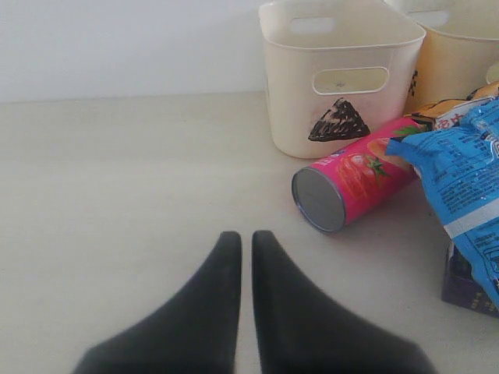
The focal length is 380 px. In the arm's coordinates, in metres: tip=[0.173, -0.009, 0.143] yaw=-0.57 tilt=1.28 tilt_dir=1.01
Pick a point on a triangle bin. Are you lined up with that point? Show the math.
Triangle bin: pixel (334, 117)
Going straight down, the gripper lands: below the picture
Offset right in the picture ≈ 0.096 m
Offset up in the picture ≈ 0.316 m
Picture right, in the arm's axes = (cos(yaw), sin(yaw)) = (cos(-0.57), sin(-0.57)) = (0.842, -0.540)
Picture up, in the arm's axes = (-sin(yaw), cos(yaw)) = (0.540, 0.842)
Move = offset right × picture right + offset up × picture up = 0.096 × (0.842, -0.540) + 0.316 × (0.540, 0.842) = (0.251, 0.214) m
New position = tip + move = (0.173, -0.009) + (0.251, 0.214) = (0.424, 0.205) m
Length of the move = √(0.251² + 0.214²) = 0.330 m
Lined up (within 0.02 m)? 0.330 ≥ 0.02, so no
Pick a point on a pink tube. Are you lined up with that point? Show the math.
Pink tube: pixel (355, 182)
Going straight down, the gripper lands: below the picture
Offset right in the picture ≈ 0.093 m
Offset up in the picture ≈ 0.194 m
Picture right, in the arm's axes = (cos(yaw), sin(yaw)) = (cos(-0.57), sin(-0.57)) = (0.842, -0.540)
Picture up, in the arm's axes = (-sin(yaw), cos(yaw)) = (0.540, 0.842)
Move = offset right × picture right + offset up × picture up = 0.093 × (0.842, -0.540) + 0.194 × (0.540, 0.842) = (0.183, 0.113) m
New position = tip + move = (0.173, -0.009) + (0.183, 0.113) = (0.356, 0.104) m
Length of the move = √(0.183² + 0.113²) = 0.215 m
Lined up (within 0.02 m)? 0.215 ≥ 0.02, so no
